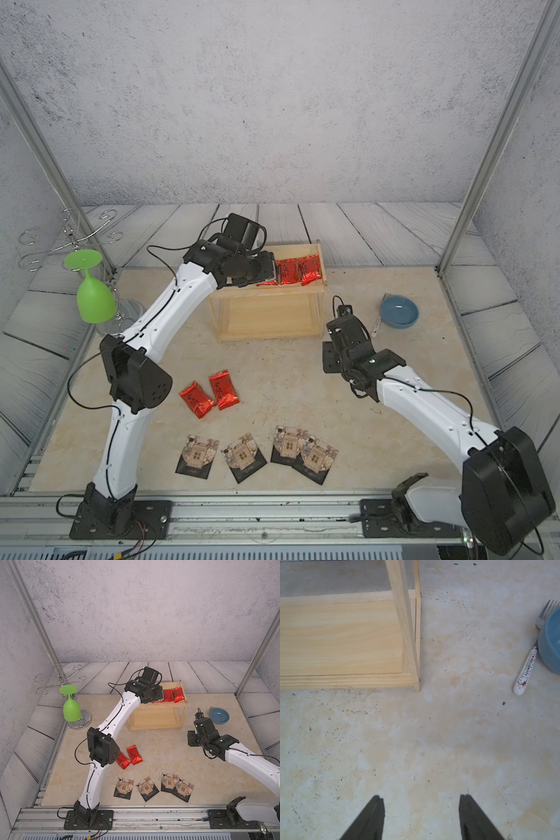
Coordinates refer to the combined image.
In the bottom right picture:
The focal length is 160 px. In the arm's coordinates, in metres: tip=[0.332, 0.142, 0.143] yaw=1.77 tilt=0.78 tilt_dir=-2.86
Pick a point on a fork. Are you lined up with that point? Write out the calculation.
Fork: pixel (526, 666)
Where the gripper would land if lowered straight down: (430, 778)
Gap right in the picture ~ 0.154 m
Gap up in the picture ~ 0.158 m
Picture right, in the arm's axes = (cos(yaw), sin(yaw)) = (cos(1.77), sin(1.77)) = (-0.198, 0.980)
Picture up, in the arm's axes = (-sin(yaw), cos(yaw)) = (-0.980, -0.198)
Move = gap right * picture right + gap up * picture up = 0.154 * (-0.198, 0.980) + 0.158 * (-0.980, -0.198) = (-0.185, 0.120) m
New position = tip + move = (0.332, 0.142) + (-0.185, 0.120) = (0.147, 0.262) m
Length of the move = sqrt((-0.185)**2 + 0.120**2) = 0.221 m
Lined up (within 0.02 m)? 0.221 >= 0.02, so no
